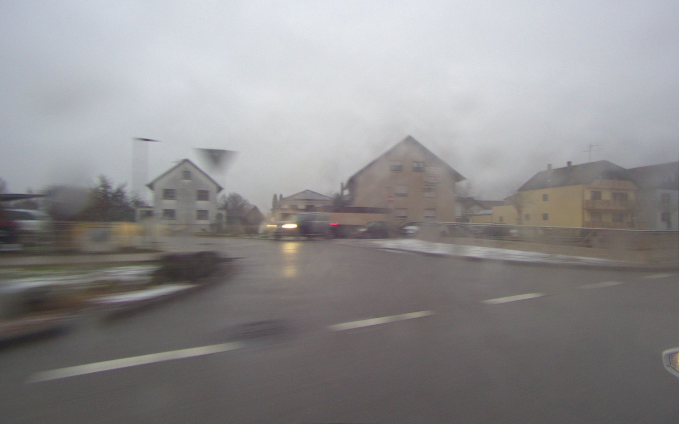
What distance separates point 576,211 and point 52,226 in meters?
55.2

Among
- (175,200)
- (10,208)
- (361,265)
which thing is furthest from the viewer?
(175,200)

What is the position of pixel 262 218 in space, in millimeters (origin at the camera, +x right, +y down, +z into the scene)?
(-14159, 595, 62368)

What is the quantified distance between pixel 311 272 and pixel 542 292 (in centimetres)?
494

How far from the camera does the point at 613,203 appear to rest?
46.4 m

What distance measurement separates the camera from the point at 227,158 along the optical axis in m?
9.75

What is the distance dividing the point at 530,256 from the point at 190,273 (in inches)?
404

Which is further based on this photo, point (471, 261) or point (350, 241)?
point (350, 241)

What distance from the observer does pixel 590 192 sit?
157ft

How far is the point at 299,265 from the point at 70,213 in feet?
30.3

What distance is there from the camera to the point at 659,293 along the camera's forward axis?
6.79 m

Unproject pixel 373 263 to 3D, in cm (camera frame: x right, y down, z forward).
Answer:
(90, 134, 987)

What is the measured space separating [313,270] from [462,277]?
357cm

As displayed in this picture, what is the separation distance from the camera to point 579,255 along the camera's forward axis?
12327mm

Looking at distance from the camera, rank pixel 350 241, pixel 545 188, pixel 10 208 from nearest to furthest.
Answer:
pixel 10 208
pixel 350 241
pixel 545 188

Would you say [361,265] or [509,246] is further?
[509,246]

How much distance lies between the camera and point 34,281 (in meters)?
6.32

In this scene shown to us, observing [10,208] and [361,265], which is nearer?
[361,265]

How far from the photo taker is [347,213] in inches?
1229

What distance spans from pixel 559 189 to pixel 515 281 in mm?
50941

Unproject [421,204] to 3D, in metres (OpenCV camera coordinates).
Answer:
(9.42, -1.21, 41.62)

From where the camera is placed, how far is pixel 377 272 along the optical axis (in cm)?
863

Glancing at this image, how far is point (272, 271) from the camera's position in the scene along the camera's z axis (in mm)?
8394
